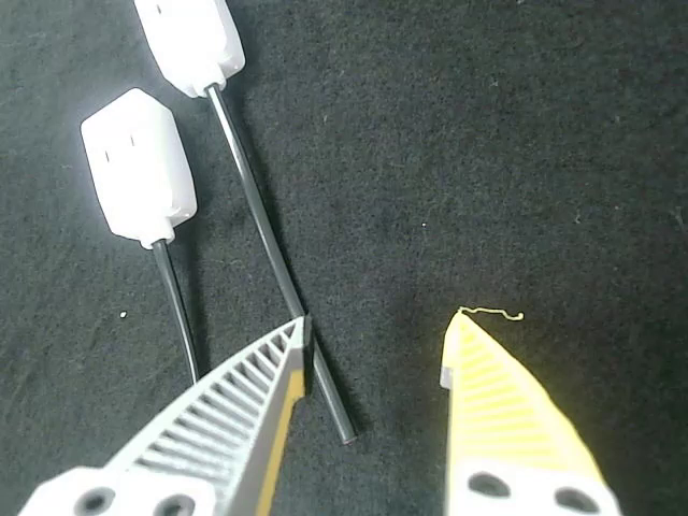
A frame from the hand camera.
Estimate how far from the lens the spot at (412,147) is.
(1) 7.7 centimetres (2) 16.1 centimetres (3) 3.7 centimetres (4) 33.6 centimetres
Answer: (2)
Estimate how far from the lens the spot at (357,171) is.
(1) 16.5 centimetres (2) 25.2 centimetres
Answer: (1)
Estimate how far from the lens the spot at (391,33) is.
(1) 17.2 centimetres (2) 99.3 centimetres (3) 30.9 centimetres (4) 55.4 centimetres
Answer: (1)
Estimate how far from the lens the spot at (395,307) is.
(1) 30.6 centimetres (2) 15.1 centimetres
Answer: (2)
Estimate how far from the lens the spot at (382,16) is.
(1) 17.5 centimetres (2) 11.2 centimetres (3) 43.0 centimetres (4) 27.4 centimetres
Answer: (1)
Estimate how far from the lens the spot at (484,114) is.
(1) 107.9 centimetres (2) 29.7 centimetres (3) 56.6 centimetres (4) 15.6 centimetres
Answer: (4)
